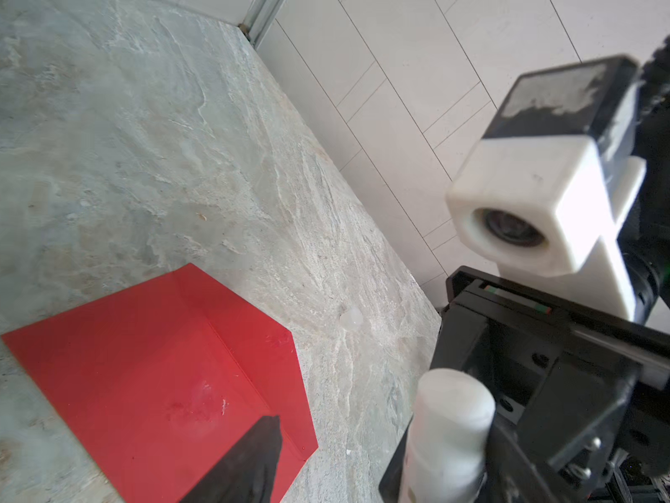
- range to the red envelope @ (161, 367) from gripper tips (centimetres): 22
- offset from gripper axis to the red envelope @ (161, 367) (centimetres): left 17; down 8
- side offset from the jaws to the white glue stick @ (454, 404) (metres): right 0.02
